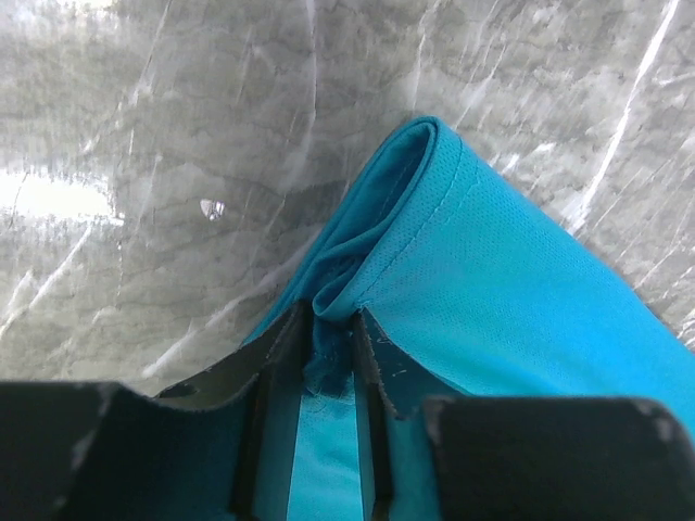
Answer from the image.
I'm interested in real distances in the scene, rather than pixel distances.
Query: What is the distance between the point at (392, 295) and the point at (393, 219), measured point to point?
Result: approx. 31 millimetres
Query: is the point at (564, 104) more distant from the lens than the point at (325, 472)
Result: no
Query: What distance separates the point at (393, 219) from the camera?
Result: approx. 136 millimetres
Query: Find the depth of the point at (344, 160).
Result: approx. 134 millimetres
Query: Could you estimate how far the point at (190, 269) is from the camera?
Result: approx. 135 millimetres
